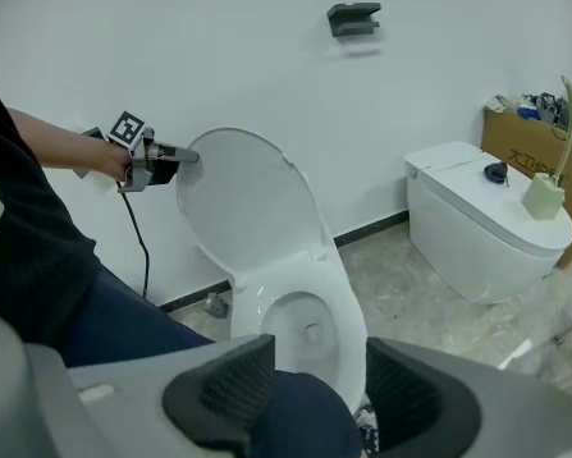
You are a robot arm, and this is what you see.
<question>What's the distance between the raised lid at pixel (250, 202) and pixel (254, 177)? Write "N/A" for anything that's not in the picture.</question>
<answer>7.7 centimeters</answer>
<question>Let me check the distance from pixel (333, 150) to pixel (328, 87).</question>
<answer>26.4 centimeters</answer>
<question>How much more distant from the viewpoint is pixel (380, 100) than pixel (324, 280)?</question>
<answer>18.9 centimeters</answer>
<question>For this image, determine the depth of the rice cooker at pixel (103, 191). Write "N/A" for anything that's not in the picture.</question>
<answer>N/A</answer>
